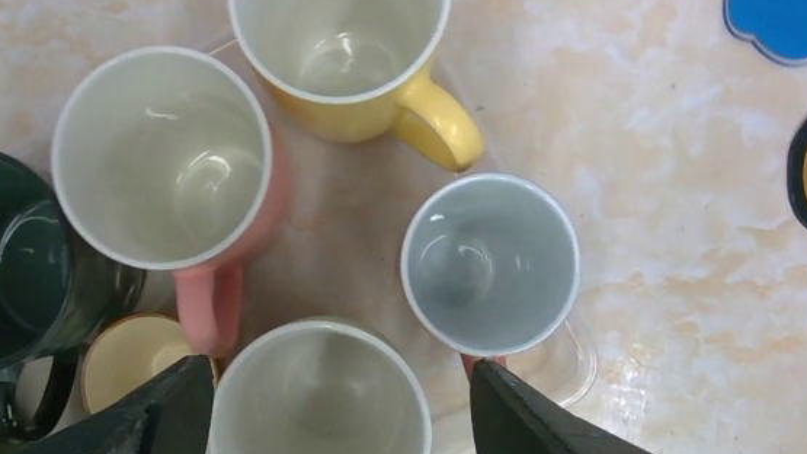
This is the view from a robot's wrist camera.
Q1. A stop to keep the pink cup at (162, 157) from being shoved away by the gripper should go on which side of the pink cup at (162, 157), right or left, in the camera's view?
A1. left

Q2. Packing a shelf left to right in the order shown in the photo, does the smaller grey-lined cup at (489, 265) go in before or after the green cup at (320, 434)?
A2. after

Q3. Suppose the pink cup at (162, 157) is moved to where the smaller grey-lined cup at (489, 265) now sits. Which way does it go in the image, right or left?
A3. right

